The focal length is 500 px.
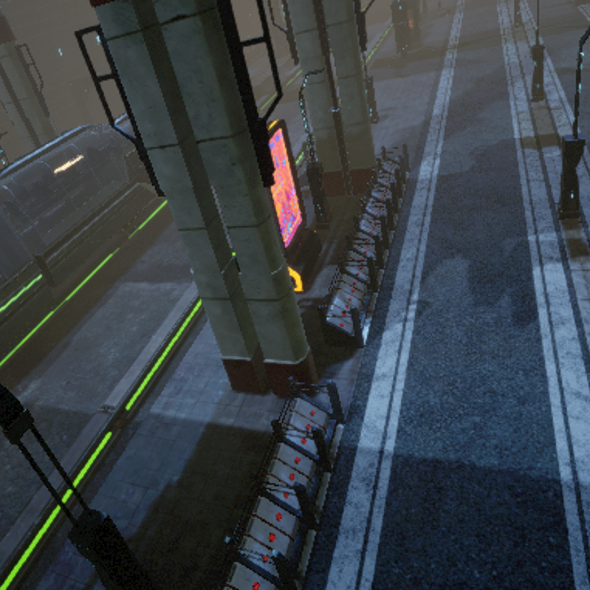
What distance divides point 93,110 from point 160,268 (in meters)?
30.2

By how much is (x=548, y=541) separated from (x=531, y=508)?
55 centimetres

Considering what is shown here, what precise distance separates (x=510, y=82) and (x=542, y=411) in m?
22.7

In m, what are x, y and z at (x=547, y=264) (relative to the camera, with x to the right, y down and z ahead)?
(6.75, -0.93, 14.63)

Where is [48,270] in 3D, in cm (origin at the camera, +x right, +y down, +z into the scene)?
(-933, -94, 1761)

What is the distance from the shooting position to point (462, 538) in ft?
30.1

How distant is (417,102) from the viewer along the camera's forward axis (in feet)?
93.5

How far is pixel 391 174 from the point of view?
20184 mm

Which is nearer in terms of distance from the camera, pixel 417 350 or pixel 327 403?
pixel 327 403

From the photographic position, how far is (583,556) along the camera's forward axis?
871 cm

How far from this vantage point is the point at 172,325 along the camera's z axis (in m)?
16.3

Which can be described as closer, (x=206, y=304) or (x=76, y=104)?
(x=206, y=304)

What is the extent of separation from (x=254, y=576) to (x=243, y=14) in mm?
79459

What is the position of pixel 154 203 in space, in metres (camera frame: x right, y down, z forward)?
(-7.27, -4.72, 24.37)

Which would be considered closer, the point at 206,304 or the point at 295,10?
the point at 206,304

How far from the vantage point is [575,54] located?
29.1 meters

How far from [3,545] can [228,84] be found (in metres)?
10.9

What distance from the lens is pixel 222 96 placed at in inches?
313

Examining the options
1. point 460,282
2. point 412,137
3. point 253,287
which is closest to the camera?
point 253,287

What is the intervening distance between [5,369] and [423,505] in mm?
14976

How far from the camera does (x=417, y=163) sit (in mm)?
21806

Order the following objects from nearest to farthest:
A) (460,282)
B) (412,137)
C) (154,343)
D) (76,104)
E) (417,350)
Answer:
1. (417,350)
2. (460,282)
3. (154,343)
4. (412,137)
5. (76,104)

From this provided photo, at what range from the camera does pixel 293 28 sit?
56.1 feet
